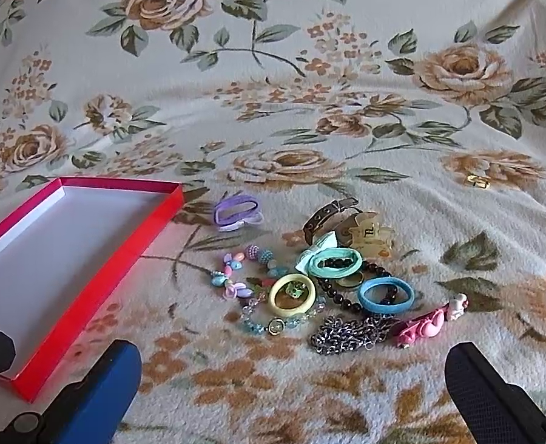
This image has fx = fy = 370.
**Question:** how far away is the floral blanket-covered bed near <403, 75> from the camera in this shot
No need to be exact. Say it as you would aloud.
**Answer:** sixty-one centimetres

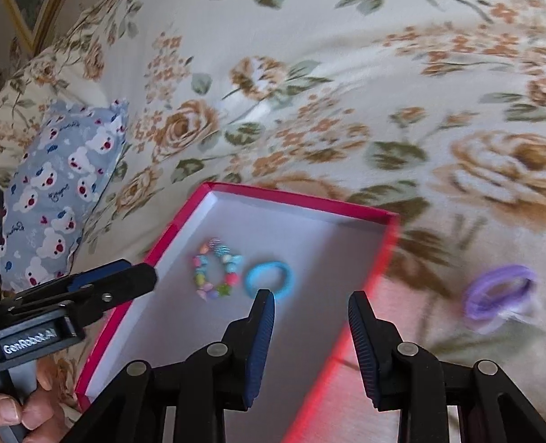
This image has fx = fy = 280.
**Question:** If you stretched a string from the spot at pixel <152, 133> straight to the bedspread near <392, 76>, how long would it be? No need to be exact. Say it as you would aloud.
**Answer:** forty-nine centimetres

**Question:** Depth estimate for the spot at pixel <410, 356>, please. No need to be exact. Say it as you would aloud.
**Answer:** seven centimetres

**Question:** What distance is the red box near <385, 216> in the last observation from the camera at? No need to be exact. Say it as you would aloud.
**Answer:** eighteen centimetres

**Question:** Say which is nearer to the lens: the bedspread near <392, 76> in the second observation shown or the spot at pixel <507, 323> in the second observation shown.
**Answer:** the spot at pixel <507, 323> in the second observation shown

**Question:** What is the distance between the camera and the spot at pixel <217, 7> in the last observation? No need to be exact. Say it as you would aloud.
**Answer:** thirty-seven centimetres

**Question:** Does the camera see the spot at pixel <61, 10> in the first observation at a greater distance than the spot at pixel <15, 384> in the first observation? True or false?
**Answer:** true

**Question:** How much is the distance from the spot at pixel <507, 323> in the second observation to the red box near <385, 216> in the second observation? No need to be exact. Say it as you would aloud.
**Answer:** eleven centimetres

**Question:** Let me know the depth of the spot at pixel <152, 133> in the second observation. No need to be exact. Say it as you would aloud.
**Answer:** fifty-five centimetres

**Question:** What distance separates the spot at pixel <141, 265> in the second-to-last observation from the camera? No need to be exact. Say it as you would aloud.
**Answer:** thirty-four centimetres

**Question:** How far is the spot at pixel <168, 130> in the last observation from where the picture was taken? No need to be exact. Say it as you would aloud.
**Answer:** fifty-two centimetres

